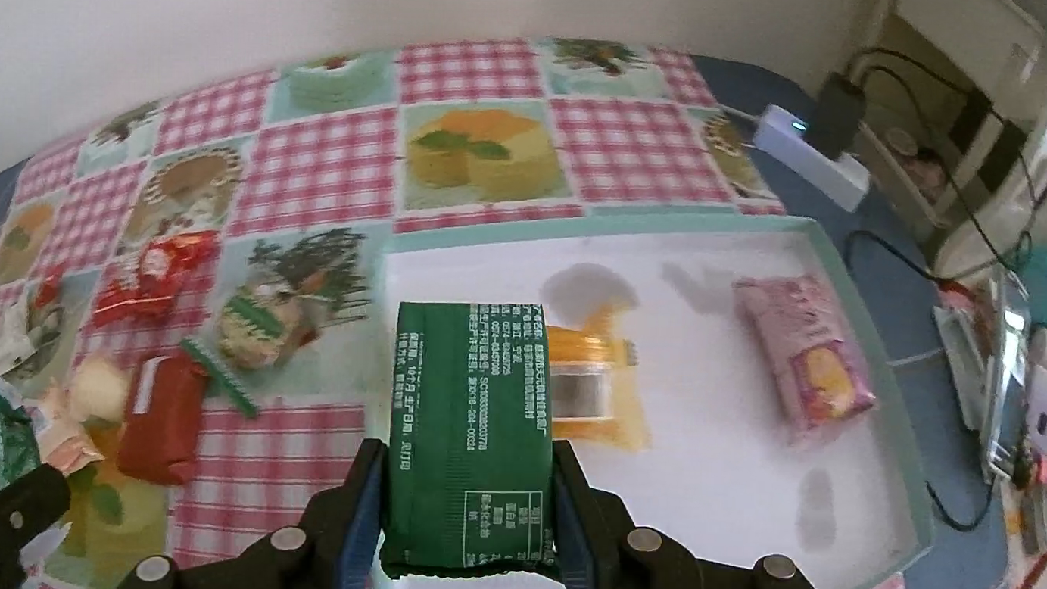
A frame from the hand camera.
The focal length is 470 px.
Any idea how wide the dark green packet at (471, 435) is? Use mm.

Just about 39 mm.

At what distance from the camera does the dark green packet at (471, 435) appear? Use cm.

Depth: 10.9 cm.

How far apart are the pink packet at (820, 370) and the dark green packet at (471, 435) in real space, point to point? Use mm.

That's roughly 201 mm.

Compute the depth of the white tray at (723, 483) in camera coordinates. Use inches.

I'd estimate 7.8 in.

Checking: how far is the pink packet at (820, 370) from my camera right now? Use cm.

Depth: 18.8 cm.

